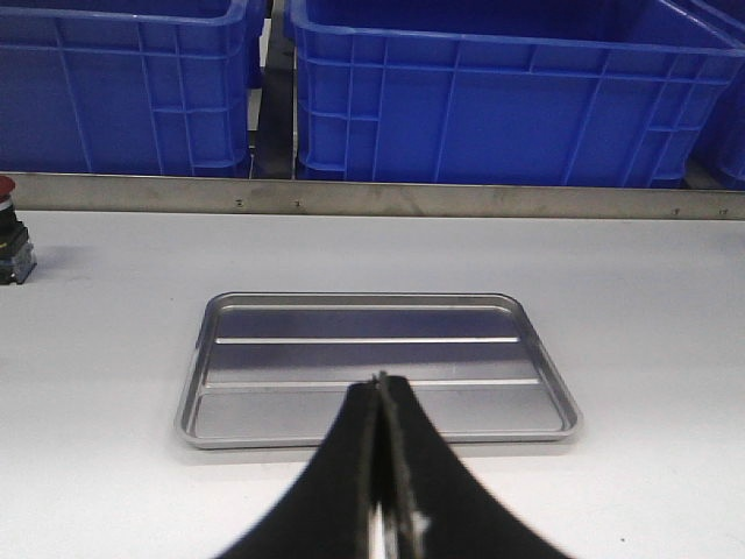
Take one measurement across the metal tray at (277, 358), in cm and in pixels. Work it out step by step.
Real size ≈ 24.1 cm
Edges: (192, 370), (555, 370)
Size in pixels = 555 - 192 = 363 px
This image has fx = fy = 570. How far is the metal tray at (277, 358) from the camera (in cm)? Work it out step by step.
Distance from the camera = focal length · real size / size in pixels = 570 · 24.1 / 363 = 37.8 cm
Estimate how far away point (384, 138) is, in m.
0.557
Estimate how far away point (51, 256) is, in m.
0.484
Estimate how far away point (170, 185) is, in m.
0.557
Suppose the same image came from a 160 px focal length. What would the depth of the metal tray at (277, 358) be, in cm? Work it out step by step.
Distance from the camera = focal length · real size / size in pixels = 160 · 24.1 / 363 = 10.6 cm
